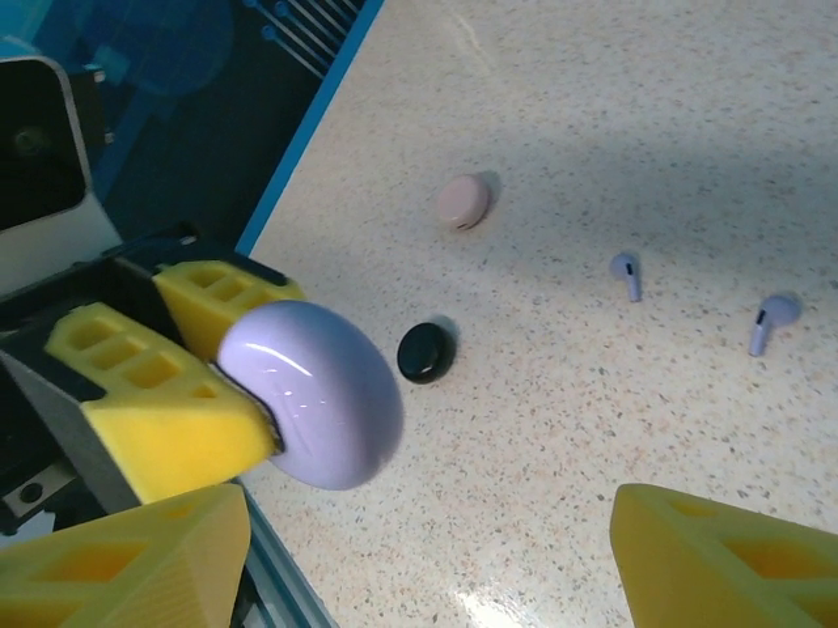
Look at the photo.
Query: How much farther forward along the tool axis is the black case located at (x=426, y=352) than the fingertips?
Result: around 27.2 centimetres
Query: Range to the lavender earbud?
Result: around 31.4 centimetres
Query: my fingertips and the pink case located at (x=462, y=200): how far apart?
Result: around 35.9 centimetres
Query: How far is the lavender earbud laterally from where the fingertips are?
Result: right 12.6 centimetres
